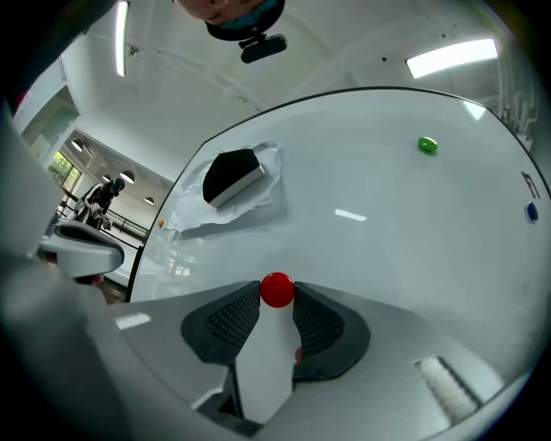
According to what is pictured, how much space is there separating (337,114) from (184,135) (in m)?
3.44

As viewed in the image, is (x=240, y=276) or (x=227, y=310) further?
(x=240, y=276)

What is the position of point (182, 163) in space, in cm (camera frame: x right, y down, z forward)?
(-245.7, -143.0, 277.2)

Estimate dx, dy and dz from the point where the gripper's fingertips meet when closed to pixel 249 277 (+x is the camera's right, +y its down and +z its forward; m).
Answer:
(-0.024, 0.014, 0.031)

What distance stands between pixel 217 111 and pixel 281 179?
2.97m

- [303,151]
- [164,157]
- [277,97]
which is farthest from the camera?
[164,157]

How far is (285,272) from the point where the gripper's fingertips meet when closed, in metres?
0.02

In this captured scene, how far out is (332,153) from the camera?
0.550ft

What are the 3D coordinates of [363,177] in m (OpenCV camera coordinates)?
(0.102, -0.049, 0.132)

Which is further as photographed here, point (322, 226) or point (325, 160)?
point (325, 160)

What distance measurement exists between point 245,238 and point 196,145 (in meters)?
3.45

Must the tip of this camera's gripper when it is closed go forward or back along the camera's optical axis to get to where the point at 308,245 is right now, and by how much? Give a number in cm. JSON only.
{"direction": "forward", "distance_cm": 2.1}

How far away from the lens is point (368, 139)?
0.15 meters

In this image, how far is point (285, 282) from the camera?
11.0 centimetres

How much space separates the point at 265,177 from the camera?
7.81 inches

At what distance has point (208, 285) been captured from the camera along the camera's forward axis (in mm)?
156

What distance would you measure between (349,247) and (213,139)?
2.202 feet

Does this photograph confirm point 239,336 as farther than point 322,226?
No

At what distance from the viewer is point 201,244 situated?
0.20 m

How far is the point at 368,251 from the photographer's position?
100mm

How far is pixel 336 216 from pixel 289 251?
0.200 ft

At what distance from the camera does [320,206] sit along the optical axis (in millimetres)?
141

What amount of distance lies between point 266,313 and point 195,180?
0.35m

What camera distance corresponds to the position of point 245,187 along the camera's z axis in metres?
0.21

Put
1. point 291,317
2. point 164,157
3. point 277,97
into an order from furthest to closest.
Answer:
point 164,157 > point 277,97 > point 291,317

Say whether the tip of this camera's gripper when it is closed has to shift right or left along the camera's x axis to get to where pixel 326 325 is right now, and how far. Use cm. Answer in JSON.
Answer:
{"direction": "right", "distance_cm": 3.3}

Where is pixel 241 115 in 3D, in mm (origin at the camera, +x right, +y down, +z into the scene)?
(-676, -1959, 2052)
